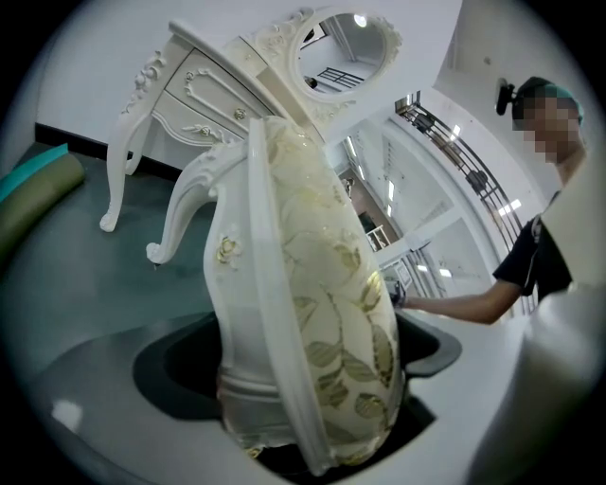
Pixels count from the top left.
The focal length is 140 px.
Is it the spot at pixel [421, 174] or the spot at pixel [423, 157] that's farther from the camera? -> The spot at pixel [421, 174] is further away.
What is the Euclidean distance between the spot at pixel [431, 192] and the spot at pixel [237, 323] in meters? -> I get 3.79m.
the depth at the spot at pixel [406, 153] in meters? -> Roughly 2.34m from the viewpoint.
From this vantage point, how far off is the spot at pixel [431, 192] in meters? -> Estimated at 2.44m.
